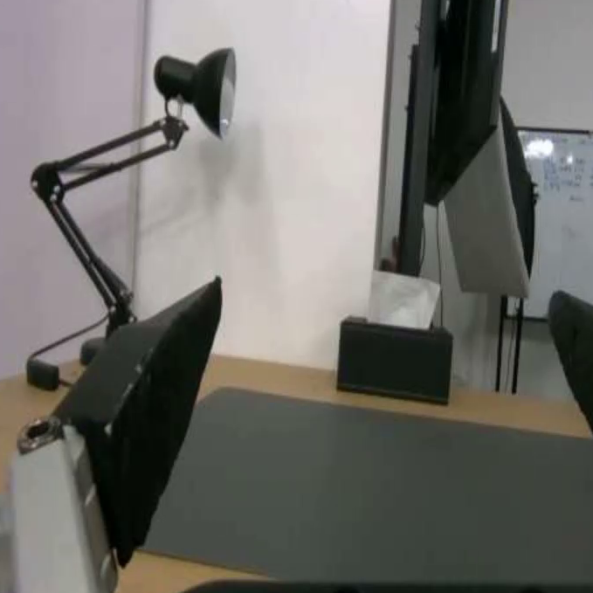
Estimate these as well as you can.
Range to the black tissue box? In m, please. A rough figure will do.
0.74
what length is the black tissue box
In m, please. A rough figure will do.
0.20
